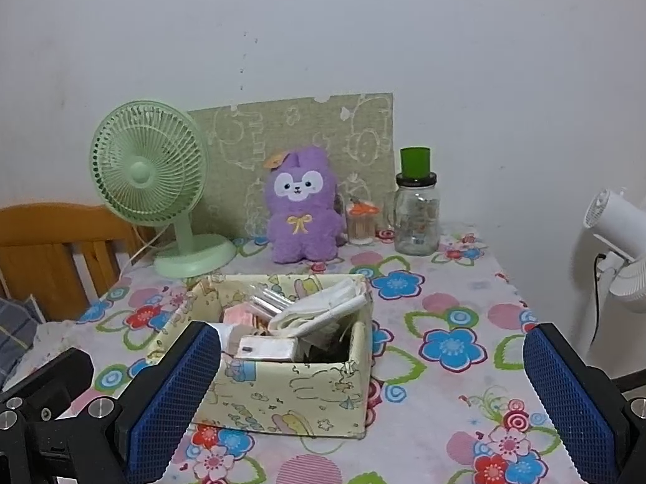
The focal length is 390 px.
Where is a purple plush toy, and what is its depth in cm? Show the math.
Position in the image: (303, 228)
Endpoints: (268, 206), (333, 202)
Apparent size = sqrt((333 - 268)^2 + (206 - 202)^2) = 65 px
True size: about 12.1 cm
Depth = focal length * true size / apparent size = 390 * 12.1 / 65 = 72.6 cm
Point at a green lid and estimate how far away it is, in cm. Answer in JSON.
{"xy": [413, 156], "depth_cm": 63.6}
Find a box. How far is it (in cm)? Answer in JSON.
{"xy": [261, 397], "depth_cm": 29.4}
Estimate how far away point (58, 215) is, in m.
0.738
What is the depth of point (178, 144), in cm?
54.0
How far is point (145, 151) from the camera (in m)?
0.522
